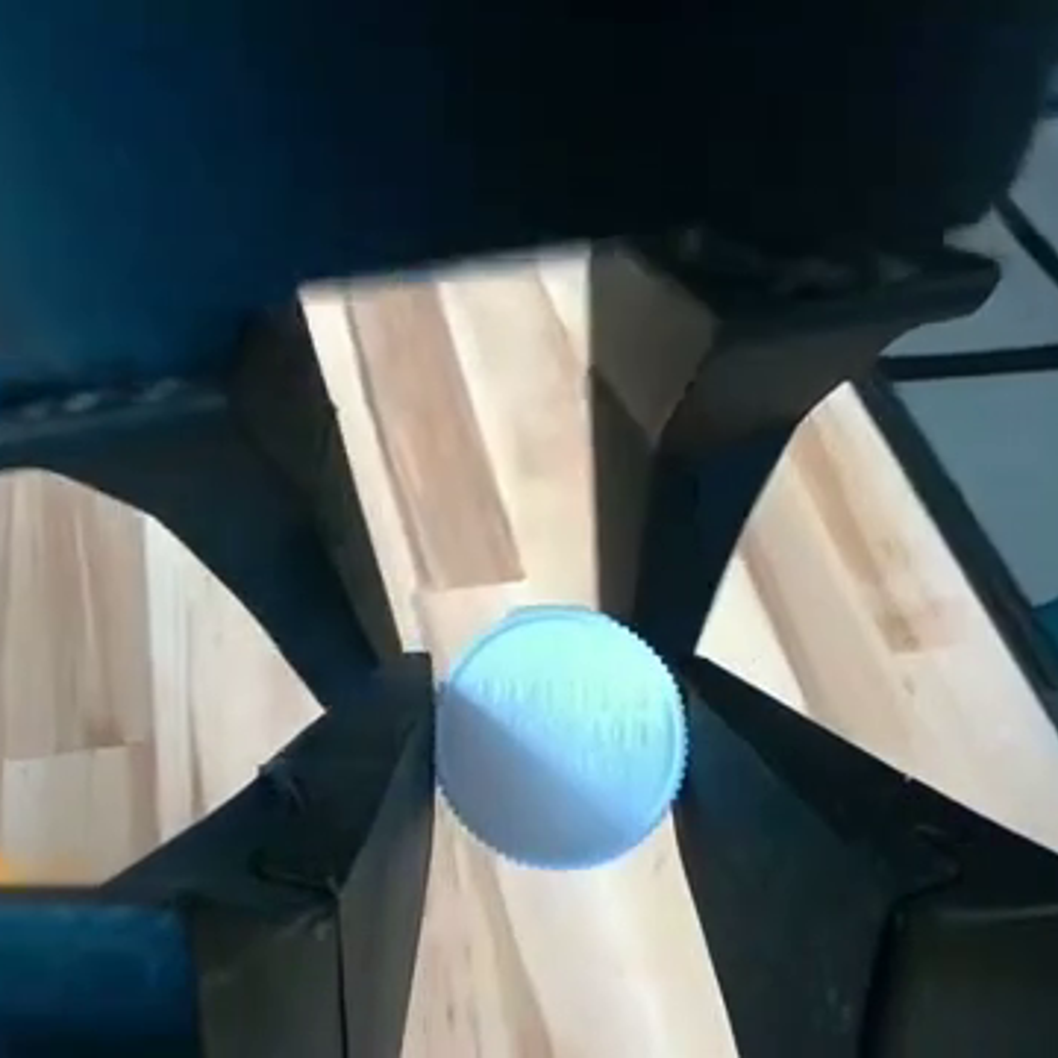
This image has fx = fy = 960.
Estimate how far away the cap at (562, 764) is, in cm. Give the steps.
True span ≈ 2.5 cm
Edge pixels: (562, 606), (562, 868)
Span in the image = 868 - 606 = 262 px
Distance from the camera = focal length × true span / span in the image = 960 × 2.5 / 262 = 9.2 cm
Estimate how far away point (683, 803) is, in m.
0.10
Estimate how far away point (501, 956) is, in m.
0.27
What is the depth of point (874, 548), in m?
0.38
